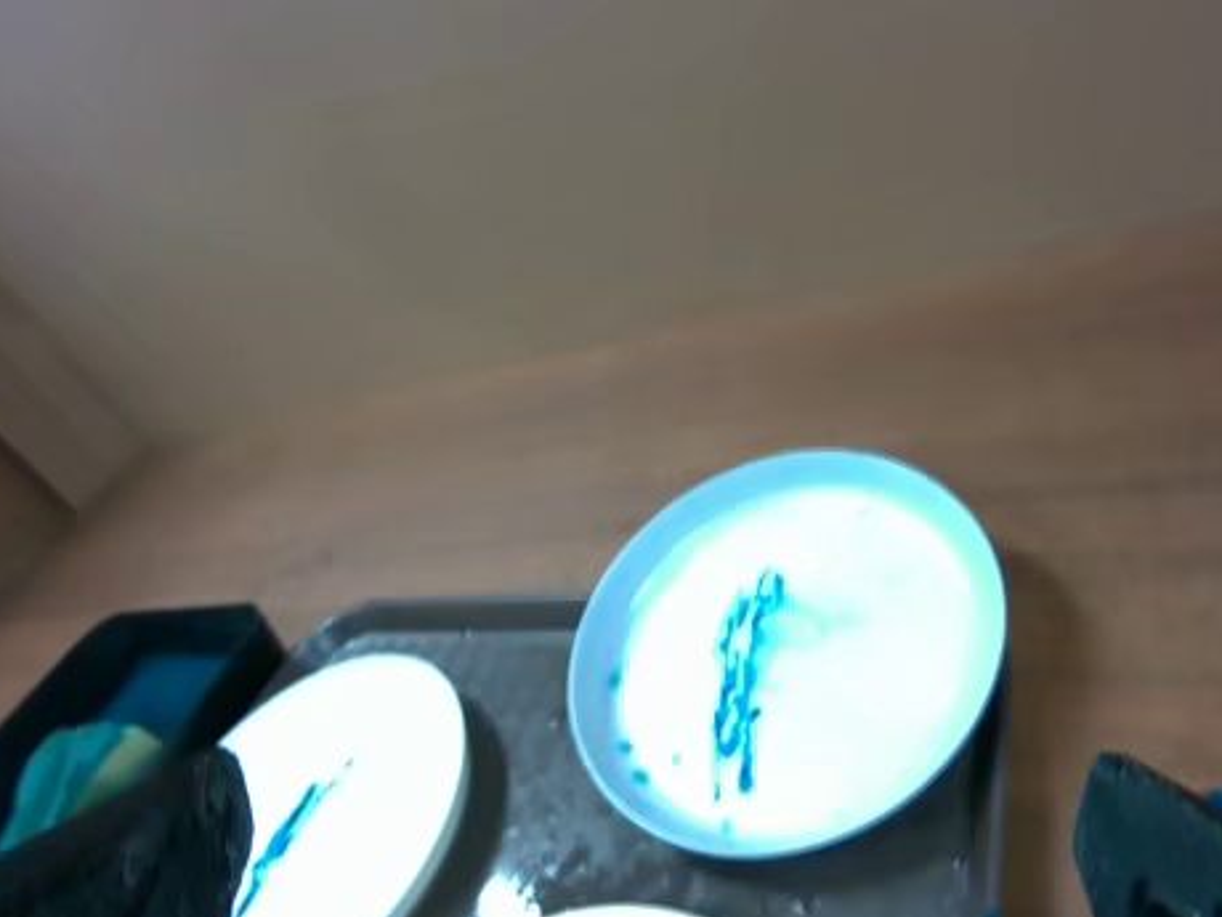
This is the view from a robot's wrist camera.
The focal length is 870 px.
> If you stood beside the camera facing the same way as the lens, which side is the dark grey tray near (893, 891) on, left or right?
right
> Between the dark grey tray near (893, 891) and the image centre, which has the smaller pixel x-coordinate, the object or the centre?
the centre
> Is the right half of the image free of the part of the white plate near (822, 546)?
no
